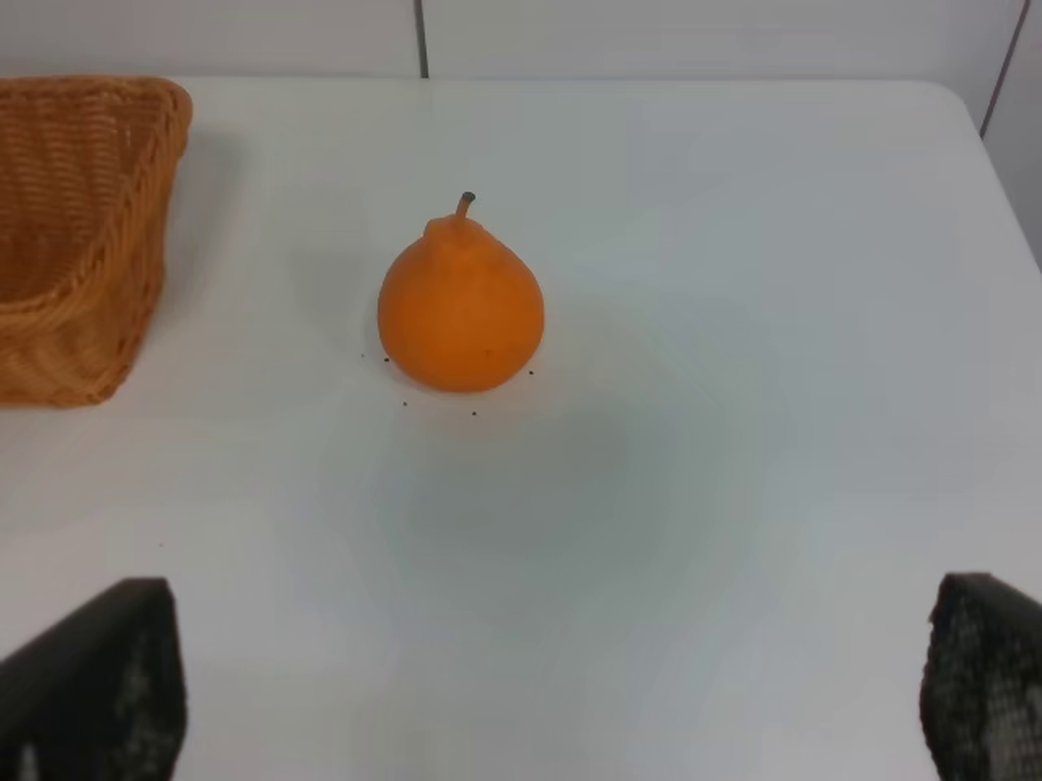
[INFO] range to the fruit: 45.5 cm
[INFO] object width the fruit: 7.8 cm
